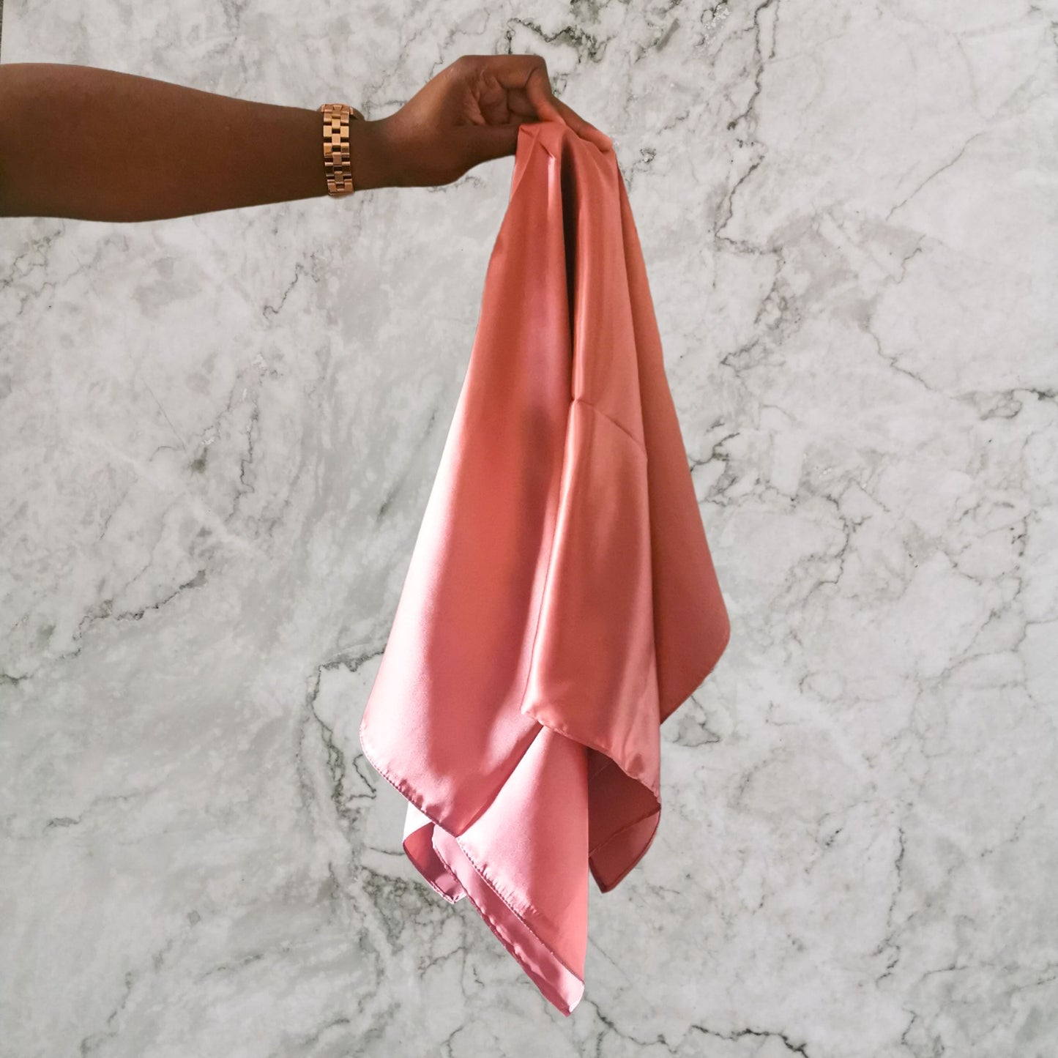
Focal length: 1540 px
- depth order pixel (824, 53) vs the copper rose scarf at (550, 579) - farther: pixel (824, 53)
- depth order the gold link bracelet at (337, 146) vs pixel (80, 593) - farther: pixel (80, 593)
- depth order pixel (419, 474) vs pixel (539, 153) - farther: pixel (419, 474)
